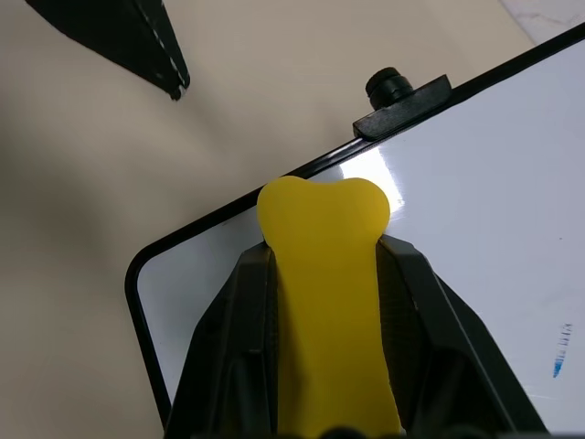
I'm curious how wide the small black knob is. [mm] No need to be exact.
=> around 12 millimeters
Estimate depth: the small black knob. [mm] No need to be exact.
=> around 112 millimeters
